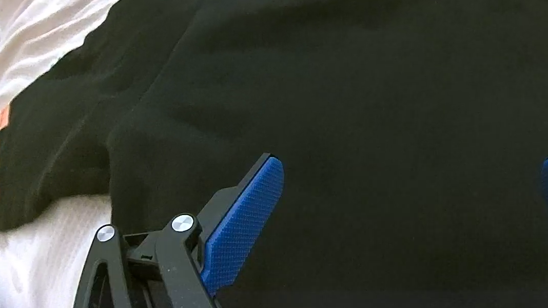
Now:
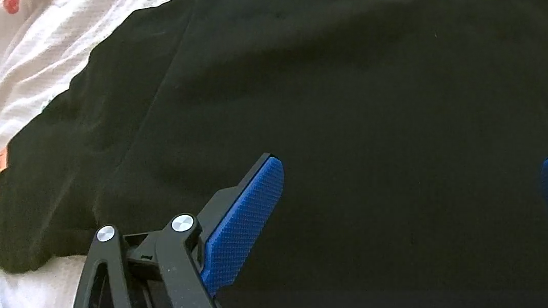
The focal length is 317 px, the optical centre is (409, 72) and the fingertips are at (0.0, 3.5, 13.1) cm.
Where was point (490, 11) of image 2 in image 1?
out of view
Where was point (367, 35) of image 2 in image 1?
out of view
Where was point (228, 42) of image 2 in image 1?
out of view
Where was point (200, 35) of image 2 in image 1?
out of view
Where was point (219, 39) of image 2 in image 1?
out of view
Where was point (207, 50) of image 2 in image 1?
[229, 6]
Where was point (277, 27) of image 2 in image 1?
out of view
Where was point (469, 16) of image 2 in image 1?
out of view
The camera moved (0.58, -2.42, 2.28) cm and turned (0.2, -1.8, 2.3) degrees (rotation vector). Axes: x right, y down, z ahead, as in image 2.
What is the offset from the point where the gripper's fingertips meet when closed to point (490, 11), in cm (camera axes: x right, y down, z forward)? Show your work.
In image 1: out of view, so can't triangulate
Depth ≈ 19.1 cm
Right of the camera ≈ 5.0 cm
Down from the camera ≈ -3.8 cm
Offset = (right, down, depth) − fingertips = (5.0, -3.8, 19.1) − (0.0, 3.5, 13.1) = (5.0, -7.3, 6.0) cm
Between the fingers? no
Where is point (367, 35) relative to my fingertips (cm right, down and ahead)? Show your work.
In image 1: out of view, so can't triangulate
Depth ≈ 17.2 cm
Right of the camera = (x − centre x) × depth ÷ focal length = (367 − 409) × 17.2 ÷ 317 = -2.3 cm
Down from the camera = (y − centre y) × depth ÷ focal length = (35 − 72) × 17.2 ÷ 317 = -2.0 cm
Offset = (right, down, depth) − fingertips = (-2.3, -2.0, 17.2) − (0.0, 3.5, 13.1) = (-2.3, -5.5, 4.1) cm
Between the fingers? no
